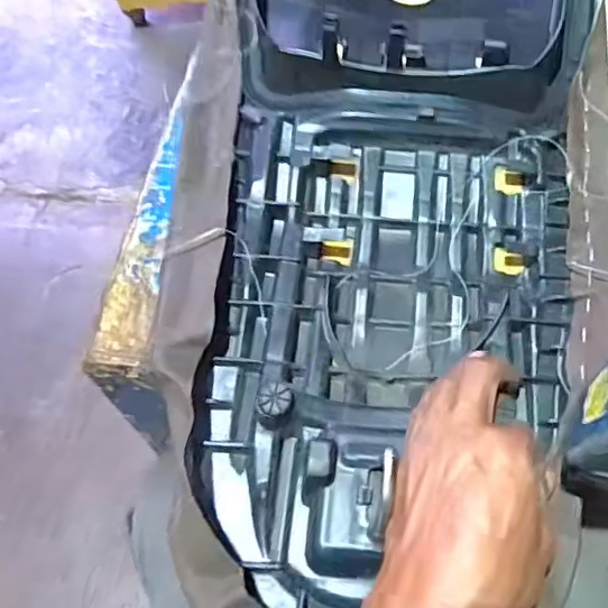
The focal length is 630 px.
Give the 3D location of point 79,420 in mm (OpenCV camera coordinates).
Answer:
(-366, 189, 1182)

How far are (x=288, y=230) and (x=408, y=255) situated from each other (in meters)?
0.089

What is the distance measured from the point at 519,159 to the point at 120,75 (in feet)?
5.453

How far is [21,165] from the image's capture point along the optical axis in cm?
170.2

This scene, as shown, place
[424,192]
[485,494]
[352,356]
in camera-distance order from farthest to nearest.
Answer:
[424,192], [352,356], [485,494]

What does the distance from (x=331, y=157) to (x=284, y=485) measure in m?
0.236

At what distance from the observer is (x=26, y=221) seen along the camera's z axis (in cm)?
155.6

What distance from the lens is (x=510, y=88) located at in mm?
470

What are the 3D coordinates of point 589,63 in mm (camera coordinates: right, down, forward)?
(239, -201, 476)

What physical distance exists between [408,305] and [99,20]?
185.8 cm

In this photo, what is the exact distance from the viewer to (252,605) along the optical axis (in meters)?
0.350

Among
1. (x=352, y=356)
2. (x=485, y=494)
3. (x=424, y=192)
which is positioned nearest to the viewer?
(x=485, y=494)

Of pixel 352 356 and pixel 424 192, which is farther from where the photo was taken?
pixel 424 192

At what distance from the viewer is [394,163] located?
473mm

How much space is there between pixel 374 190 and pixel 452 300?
0.105 m

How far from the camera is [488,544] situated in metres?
0.279

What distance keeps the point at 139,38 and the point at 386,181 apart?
1.737 m

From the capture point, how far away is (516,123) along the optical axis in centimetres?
46.4

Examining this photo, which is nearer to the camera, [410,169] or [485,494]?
[485,494]

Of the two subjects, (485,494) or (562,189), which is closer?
(485,494)

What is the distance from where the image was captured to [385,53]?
17.93 inches

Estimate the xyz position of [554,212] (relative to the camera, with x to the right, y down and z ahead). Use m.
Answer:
(0.192, -0.071, 0.446)

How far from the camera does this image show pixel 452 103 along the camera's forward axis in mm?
472
